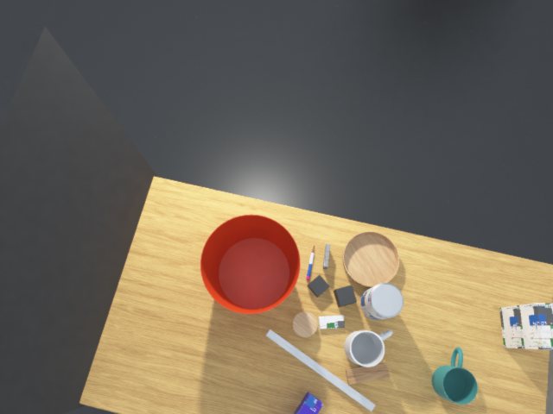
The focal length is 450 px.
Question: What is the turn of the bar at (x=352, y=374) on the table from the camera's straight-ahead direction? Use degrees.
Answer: 82

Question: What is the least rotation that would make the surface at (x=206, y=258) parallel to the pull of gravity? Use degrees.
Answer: 6

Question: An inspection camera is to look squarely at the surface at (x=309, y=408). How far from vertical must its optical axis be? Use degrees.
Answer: 0

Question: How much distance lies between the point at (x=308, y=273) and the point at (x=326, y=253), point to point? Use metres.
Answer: 0.066

